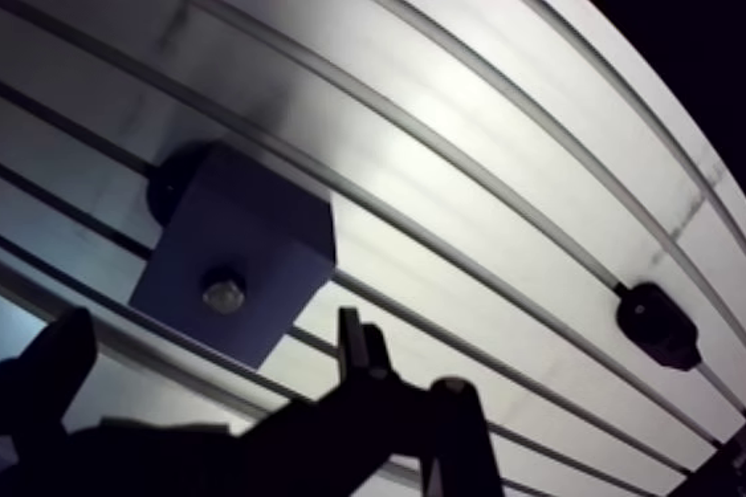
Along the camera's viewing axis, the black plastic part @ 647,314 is 30.7 centimeters out.
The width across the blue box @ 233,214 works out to 7.3 centimeters.
